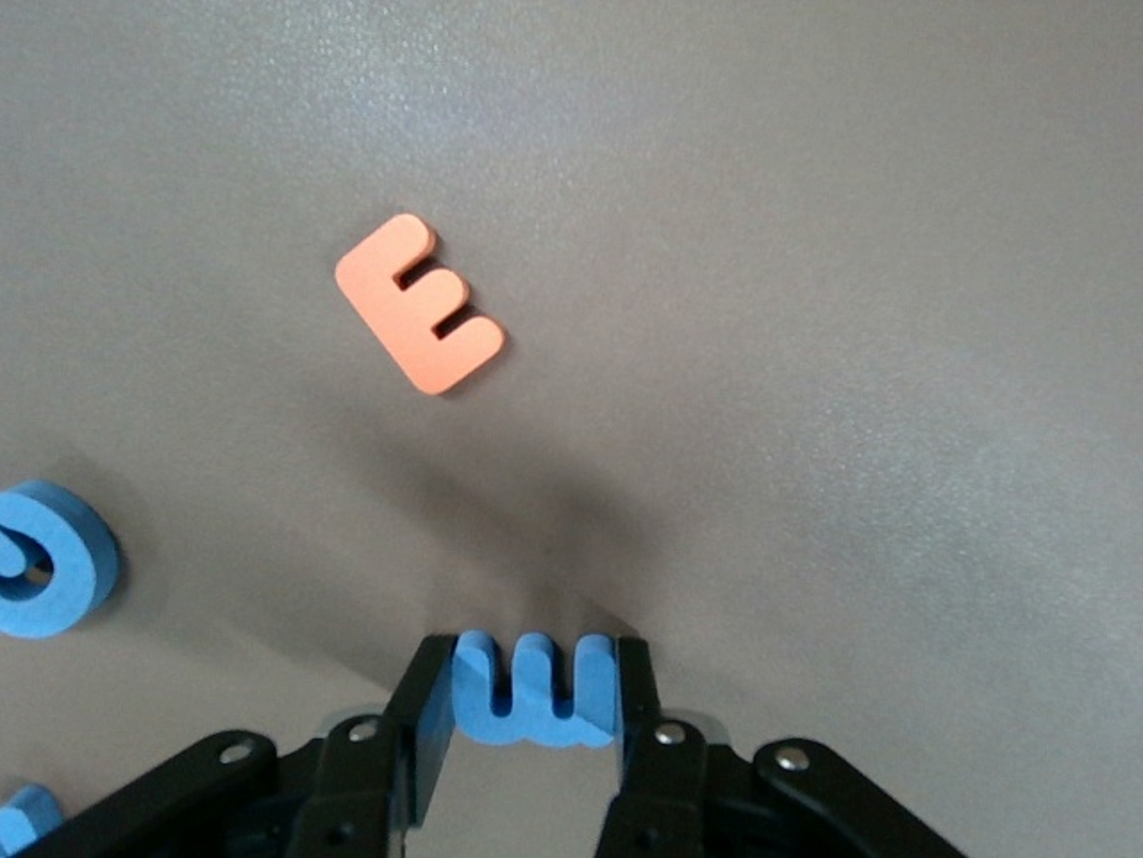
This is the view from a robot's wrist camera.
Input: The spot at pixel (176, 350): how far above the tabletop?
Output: about 0.0 inches
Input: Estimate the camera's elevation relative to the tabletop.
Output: about 5.6 inches
